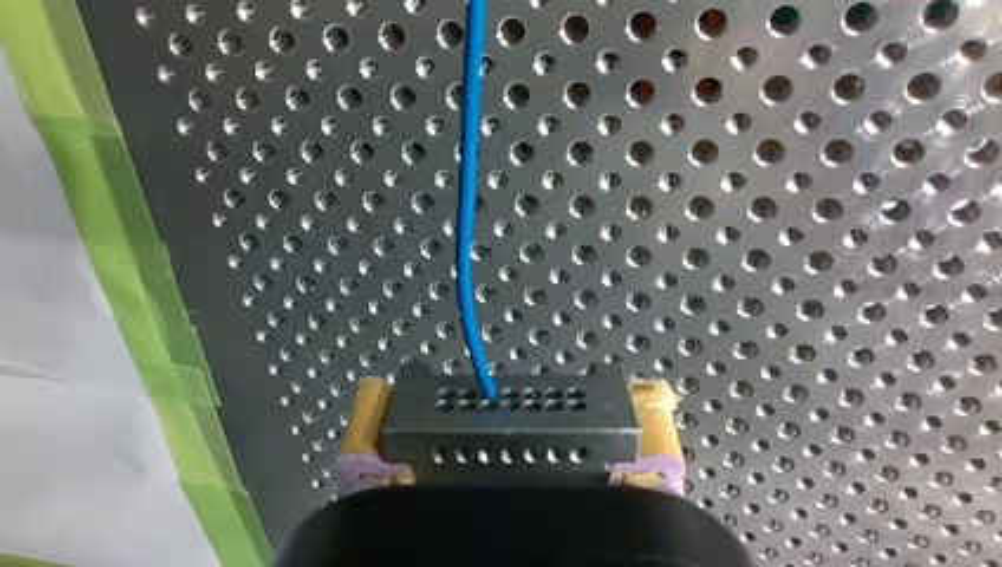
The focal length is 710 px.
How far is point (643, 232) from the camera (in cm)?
25.6
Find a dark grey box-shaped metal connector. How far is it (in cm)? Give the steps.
Pixel: (544, 435)
Opposite edges: (384, 423), (636, 426)
Apparent size = sqrt((636 - 384)^2 + (426 - 423)^2) = 252 px
Actual size: about 4.2 cm
Distance = focal length * actual size / apparent size = 710 * 4.2 / 252 = 11.8 cm
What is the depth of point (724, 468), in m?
0.314
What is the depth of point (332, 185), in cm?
27.4
